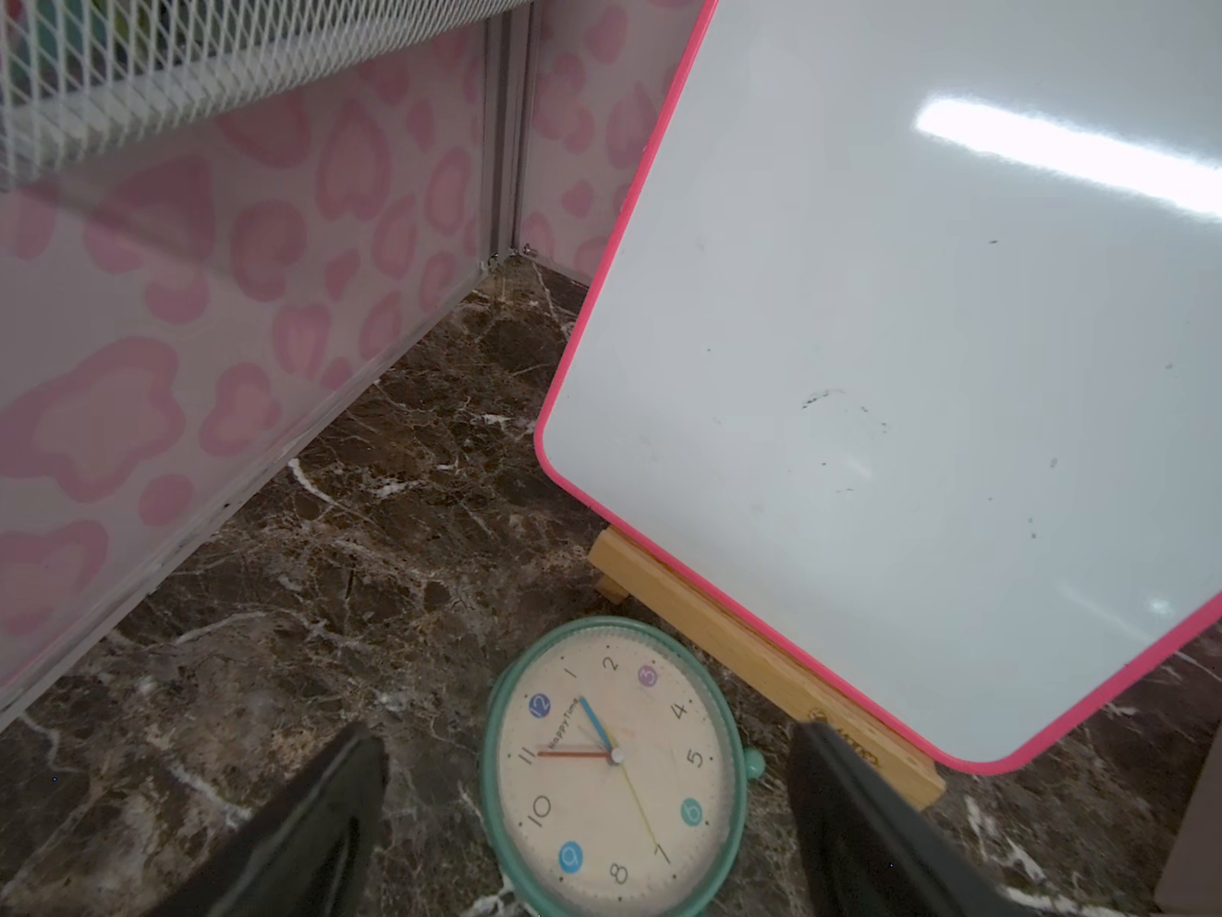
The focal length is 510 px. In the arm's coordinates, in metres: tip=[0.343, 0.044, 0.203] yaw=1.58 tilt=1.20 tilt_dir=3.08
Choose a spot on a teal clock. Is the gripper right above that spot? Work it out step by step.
Teal clock: at (615, 766)
Where the gripper would land: (519, 853)
Error right in the picture ~ 0.041 m
Error up in the picture ~ 0.032 m
Picture right, in the arm's axes = (cos(yaw), sin(yaw)) = (cos(1.58), sin(1.58)) = (-0.009, 1.000)
Picture up, in the arm's axes = (-sin(yaw), cos(yaw)) = (-1.000, -0.009)
Move = error right * picture right + error up * picture up = 0.041 * (-0.009, 1.000) + 0.032 * (-1.000, -0.009) = (-0.032, 0.041) m
Target = tip + move = (0.343, 0.044) + (-0.032, 0.041) = (0.311, 0.085) m
Length of the move = sqrt((-0.032)**2 + 0.041**2) = 0.052 m
Lined up (within 0.02 m)? 0.052 >= 0.02, so no
